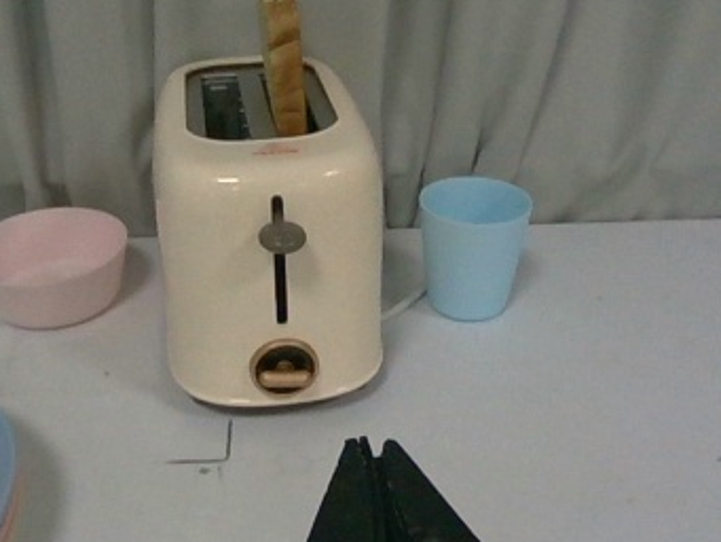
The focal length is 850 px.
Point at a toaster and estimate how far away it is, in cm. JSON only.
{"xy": [265, 214], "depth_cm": 44.6}
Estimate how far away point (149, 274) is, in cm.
66.1
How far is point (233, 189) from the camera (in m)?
0.44
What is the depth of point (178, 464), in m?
0.47
